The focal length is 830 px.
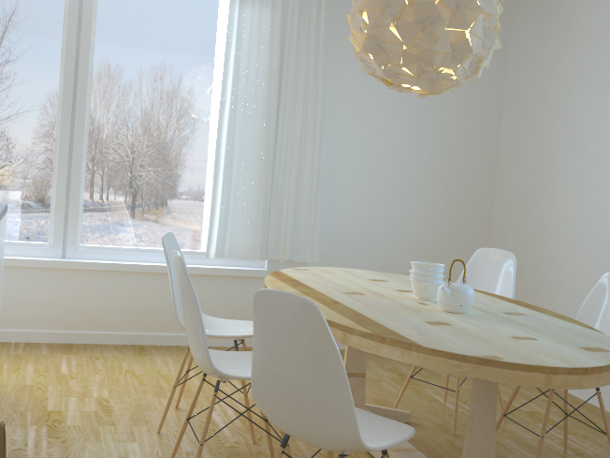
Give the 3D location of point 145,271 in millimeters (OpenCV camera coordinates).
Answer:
(-1053, 277, 5435)

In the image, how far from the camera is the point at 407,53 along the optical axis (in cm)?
323

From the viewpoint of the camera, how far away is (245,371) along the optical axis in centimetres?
324

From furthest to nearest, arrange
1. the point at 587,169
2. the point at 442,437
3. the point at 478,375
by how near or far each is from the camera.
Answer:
1. the point at 587,169
2. the point at 442,437
3. the point at 478,375

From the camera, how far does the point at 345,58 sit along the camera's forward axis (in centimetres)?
576

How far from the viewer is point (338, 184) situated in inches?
229

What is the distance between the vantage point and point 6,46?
518cm

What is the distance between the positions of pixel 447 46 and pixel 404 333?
1152 mm

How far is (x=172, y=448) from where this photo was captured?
142 inches

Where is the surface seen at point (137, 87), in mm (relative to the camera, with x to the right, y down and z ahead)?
(-1112, -941, 5450)

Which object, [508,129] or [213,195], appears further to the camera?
[508,129]

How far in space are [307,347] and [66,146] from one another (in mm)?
3497

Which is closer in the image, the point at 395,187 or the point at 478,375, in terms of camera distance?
the point at 478,375

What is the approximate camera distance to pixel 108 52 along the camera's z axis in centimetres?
537

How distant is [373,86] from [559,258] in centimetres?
171

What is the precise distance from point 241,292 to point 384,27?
9.42 feet

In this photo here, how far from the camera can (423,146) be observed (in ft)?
19.7

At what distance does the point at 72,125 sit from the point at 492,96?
9.89ft

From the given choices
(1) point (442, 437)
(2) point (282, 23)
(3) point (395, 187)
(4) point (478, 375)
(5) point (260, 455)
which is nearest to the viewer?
(4) point (478, 375)

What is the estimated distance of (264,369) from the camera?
2.47 m

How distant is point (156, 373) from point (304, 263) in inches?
56.7

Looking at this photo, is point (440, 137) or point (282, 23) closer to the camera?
point (282, 23)

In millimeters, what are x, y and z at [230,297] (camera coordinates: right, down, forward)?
(-511, 467, 5673)
